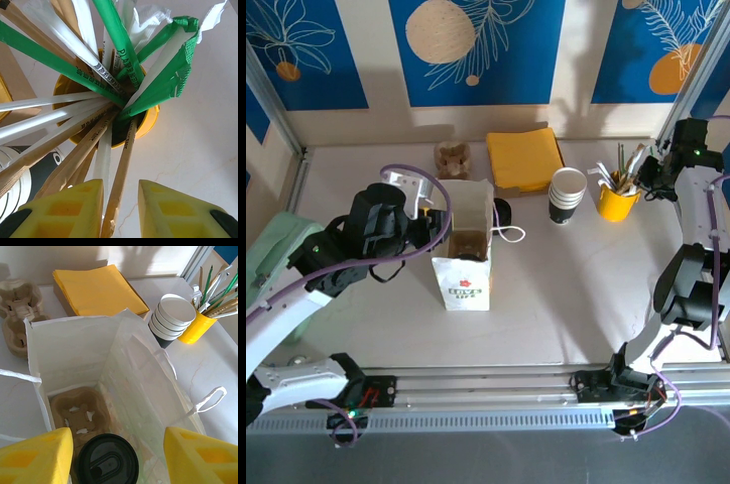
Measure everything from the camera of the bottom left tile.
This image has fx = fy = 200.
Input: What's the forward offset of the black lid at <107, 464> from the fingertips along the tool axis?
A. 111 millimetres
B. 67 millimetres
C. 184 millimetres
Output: A
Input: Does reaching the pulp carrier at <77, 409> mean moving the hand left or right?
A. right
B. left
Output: B
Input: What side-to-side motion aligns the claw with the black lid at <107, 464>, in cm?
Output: left 1.3 centimetres
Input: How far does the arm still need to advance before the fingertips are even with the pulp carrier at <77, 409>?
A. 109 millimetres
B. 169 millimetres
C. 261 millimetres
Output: C
